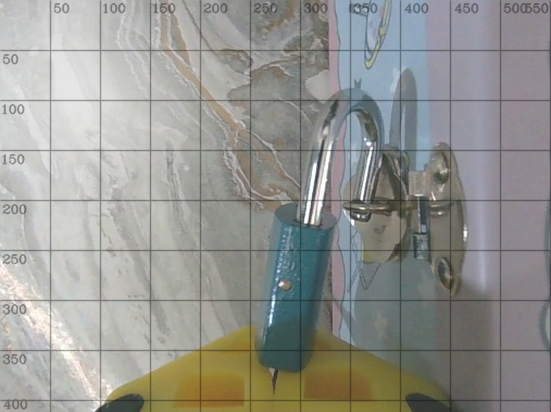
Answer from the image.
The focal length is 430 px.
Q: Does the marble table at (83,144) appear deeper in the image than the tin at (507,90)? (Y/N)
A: Y
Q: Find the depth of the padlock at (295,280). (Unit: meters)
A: 0.067 m
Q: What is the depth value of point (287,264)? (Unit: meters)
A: 0.066 m
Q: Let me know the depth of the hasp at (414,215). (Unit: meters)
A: 0.072 m
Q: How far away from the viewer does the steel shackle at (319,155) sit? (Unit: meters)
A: 0.065 m
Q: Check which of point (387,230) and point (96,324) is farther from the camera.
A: point (96,324)
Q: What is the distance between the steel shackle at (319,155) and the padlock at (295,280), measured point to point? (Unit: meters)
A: 0.020 m
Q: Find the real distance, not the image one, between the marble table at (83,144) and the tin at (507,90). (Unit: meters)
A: 0.107 m
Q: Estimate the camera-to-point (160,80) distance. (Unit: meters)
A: 0.121 m
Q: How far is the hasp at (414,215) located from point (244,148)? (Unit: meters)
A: 0.066 m
